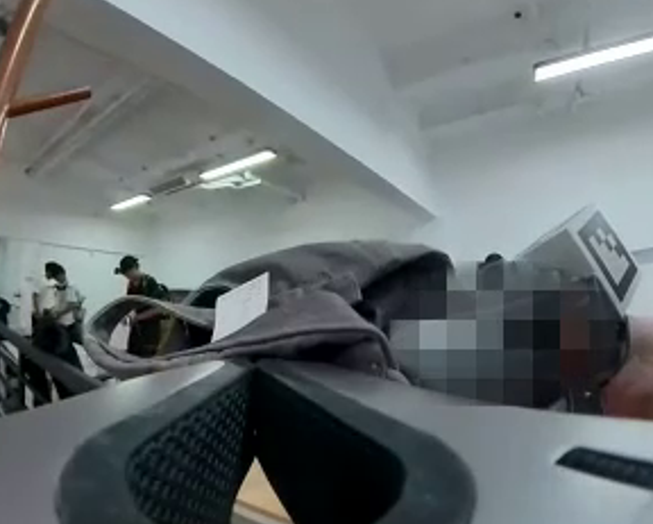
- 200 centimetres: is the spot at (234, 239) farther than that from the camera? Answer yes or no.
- yes
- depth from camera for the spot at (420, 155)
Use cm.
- 301.0 centimetres
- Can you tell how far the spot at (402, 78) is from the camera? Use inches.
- 98.2 inches
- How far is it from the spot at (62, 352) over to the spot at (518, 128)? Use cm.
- 390.5 centimetres
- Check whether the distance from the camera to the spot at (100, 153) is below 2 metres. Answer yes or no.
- no
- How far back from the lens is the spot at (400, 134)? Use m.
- 2.526 metres
